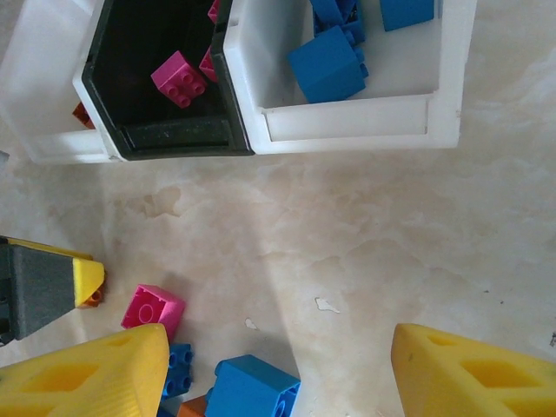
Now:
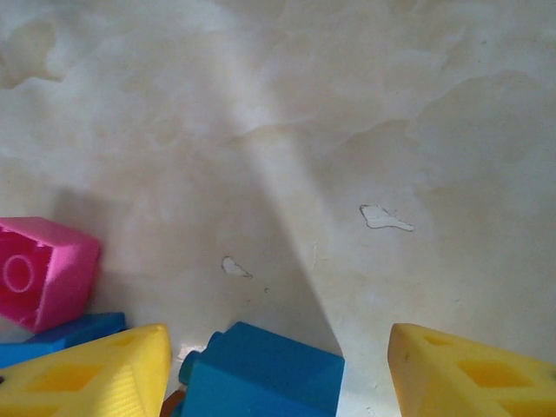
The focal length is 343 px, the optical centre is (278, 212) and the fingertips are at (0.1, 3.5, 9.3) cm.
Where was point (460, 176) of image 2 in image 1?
[363, 288]
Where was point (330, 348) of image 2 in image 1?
[294, 374]
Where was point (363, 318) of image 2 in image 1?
[312, 358]
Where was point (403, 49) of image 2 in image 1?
[341, 222]
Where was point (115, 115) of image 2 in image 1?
[203, 237]
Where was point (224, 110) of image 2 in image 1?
[256, 242]
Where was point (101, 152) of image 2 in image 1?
[193, 255]
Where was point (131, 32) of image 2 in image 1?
[216, 198]
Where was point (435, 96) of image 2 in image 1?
[353, 247]
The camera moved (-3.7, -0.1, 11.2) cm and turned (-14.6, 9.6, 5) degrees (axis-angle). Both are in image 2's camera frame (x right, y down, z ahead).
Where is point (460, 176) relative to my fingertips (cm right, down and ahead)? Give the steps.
In image 1: (363, 288)
Lens distortion: small
Corrected for the turn = (363, 288) rotated by (14.6, -9.6, -5) degrees = (305, 194)
Disparity in x = 305 - 460 = -155 px
Pixels from centre = 305 - 278 = 27 px
Depth = (focal length * move right - pixels from centre * move ahead) / disparity = (343 * (-3.7) - 27 * 11.2) / (-155) = (-1269.1 - 302.4) / (-155) = -1571.5 / (-155) = 10.1 cm
Right of the camera = (x - centre x) * depth / focal length = (460 - 278) * 10.1 / 343 = 5.4 cm
Down from the camera = (y - centre y) * depth / focal length = (176 - 212) * 10.1 / 343 = -1.1 cm
Offset = (right, down, depth) - fingertips = (5.4, -1.1, 10.1) - (0.1, 3.5, 9.3) = (5.3, -4.6, 0.8) cm
Is that point where the fingertips would close? no
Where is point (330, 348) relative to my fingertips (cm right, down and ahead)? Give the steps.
In image 1: (294, 374)
Lens distortion: small
Corrected for the turn = (294, 374) rotated by (14.6, -9.6, -5) degrees = (247, 278)
Disparity in x = 247 - 330 = -83 px
Pixels from centre = 247 - 278 = -31 px
Depth = (focal length * move right - pixels from centre * move ahead) / disparity = (343 * (-3.7) - (-31) * 11.2) / (-83) = (-1269.1 - (-347.2)) / (-83) = -921.9 / (-83) = 11.1 cm
Right of the camera = (x - centre x) * depth / focal length = (330 - 278) * 11.1 / 343 = 1.7 cm
Down from the camera = (y - centre y) * depth / focal length = (348 - 212) * 11.1 / 343 = 4.4 cm
Offset = (right, down, depth) - fingertips = (1.7, 4.4, 11.1) - (0.1, 3.5, 9.3) = (1.6, 0.9, 1.8) cm
Is that point where the fingertips would close? maybe
